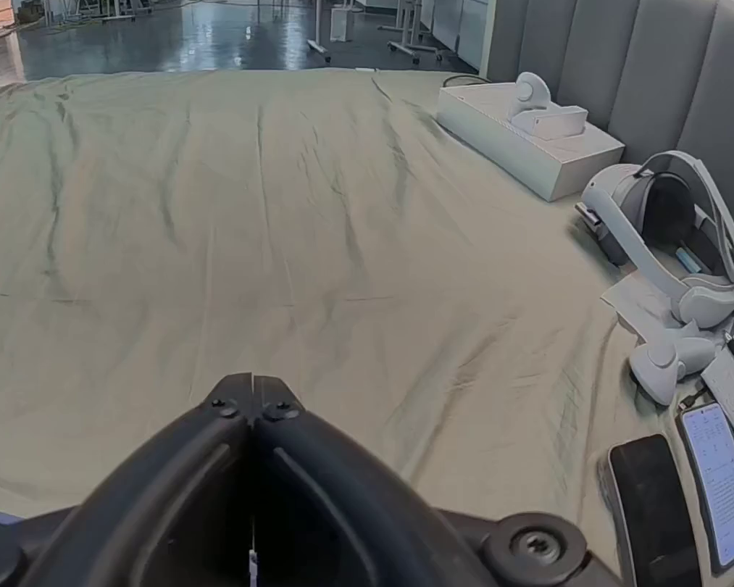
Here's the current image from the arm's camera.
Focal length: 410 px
**Is the spot at pixel (449, 108) nearer the camera than the spot at pixel (141, 345), or is it the reverse?
A. the spot at pixel (141, 345)
B. the spot at pixel (449, 108)**
A

**Is the spot at pixel (524, 329) nearer the camera than the spot at pixel (164, 14), or is it the reverse?
A. the spot at pixel (164, 14)
B. the spot at pixel (524, 329)**
B

**Is the spot at pixel (59, 156) nearer the camera than the spot at pixel (257, 12), or is it the reverse?
A. the spot at pixel (257, 12)
B. the spot at pixel (59, 156)**
B

**distance from camera to the spot at pixel (154, 198)?
A. 0.43 meters
B. 0.31 meters**
A

**Please compute the straight-line distance between the spot at pixel (141, 345) and the spot at pixel (164, 14).
A. 5.71 meters
B. 8.46 meters
C. 12.52 meters
D. 18.54 meters**
A

